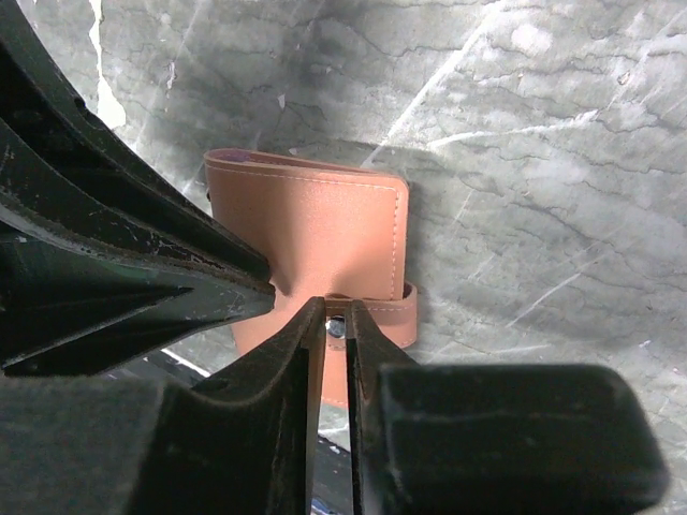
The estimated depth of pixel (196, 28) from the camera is 0.146 meters.
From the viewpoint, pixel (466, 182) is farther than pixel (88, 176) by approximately 0.024 meters.
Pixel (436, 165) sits 0.137 meters from the camera.
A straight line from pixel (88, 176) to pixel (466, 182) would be 0.110 meters long.
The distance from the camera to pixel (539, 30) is 0.110 meters.
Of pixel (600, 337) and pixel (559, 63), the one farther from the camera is pixel (600, 337).
